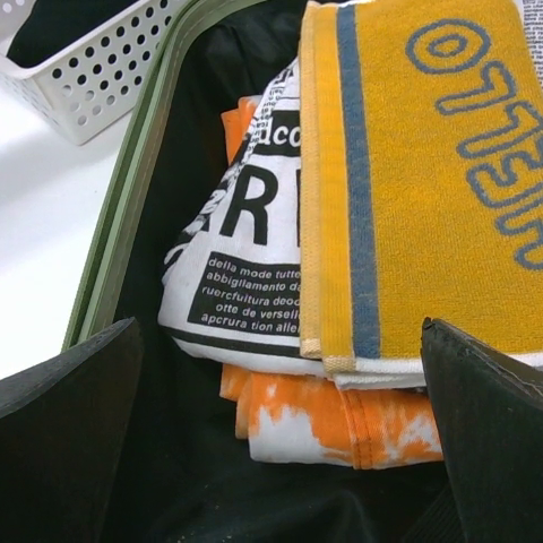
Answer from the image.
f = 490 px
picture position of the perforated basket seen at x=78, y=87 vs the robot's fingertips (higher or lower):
higher
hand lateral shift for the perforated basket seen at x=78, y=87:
16 cm left
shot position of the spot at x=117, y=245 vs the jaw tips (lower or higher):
higher
